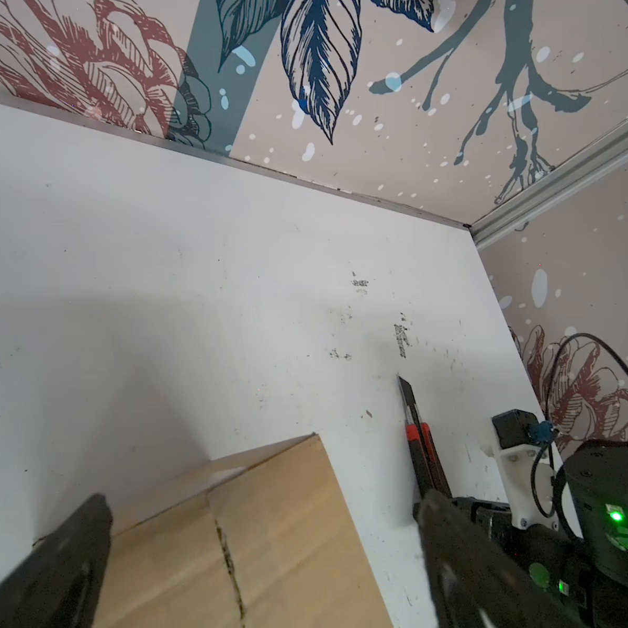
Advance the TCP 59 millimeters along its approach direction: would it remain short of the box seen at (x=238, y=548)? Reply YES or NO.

NO.

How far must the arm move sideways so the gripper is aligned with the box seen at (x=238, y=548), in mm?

9 millimeters left.

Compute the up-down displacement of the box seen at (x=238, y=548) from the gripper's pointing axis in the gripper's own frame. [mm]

59 millimeters down.

